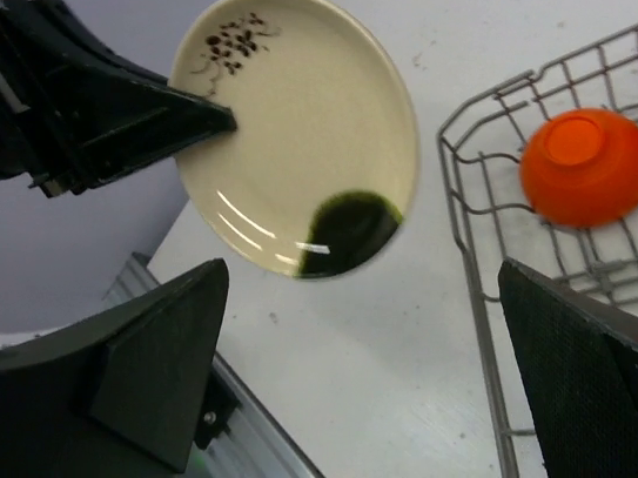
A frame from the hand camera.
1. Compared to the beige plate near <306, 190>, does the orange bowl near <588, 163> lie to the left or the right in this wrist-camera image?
Right.
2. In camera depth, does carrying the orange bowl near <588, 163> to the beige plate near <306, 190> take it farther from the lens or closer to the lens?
Closer.
